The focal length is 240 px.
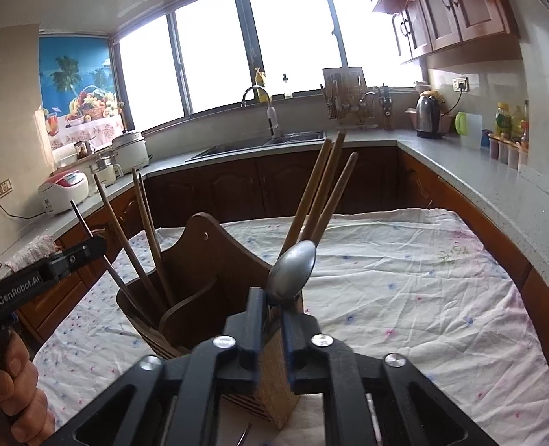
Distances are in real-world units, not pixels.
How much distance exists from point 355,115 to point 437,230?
119.6 cm

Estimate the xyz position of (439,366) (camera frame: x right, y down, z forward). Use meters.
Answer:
(0.180, 0.152, 0.182)

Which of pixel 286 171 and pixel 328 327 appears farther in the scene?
pixel 286 171

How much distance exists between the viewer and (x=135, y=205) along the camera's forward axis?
4.104 ft

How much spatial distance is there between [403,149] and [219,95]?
1494 mm

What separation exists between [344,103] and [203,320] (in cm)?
147.7

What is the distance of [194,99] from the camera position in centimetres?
179.8

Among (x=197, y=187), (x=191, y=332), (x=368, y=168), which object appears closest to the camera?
(x=191, y=332)

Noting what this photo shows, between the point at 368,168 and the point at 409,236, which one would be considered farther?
the point at 368,168

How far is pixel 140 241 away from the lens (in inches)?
22.23

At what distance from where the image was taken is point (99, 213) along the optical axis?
3.229 feet

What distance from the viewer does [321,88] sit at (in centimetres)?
133.0

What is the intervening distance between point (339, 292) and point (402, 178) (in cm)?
95.1

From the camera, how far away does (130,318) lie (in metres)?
0.17

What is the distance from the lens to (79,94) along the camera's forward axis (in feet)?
4.21

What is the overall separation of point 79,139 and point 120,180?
637mm

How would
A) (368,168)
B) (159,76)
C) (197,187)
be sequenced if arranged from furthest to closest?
(159,76)
(197,187)
(368,168)

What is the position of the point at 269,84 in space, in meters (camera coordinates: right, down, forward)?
(-0.031, -1.027, 1.583)

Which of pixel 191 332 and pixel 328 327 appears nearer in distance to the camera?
pixel 191 332

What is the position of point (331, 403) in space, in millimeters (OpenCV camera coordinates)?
(16, 48, 51)

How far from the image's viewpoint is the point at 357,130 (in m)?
1.34

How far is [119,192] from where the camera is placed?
1.11 metres

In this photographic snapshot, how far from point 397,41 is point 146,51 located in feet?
6.84
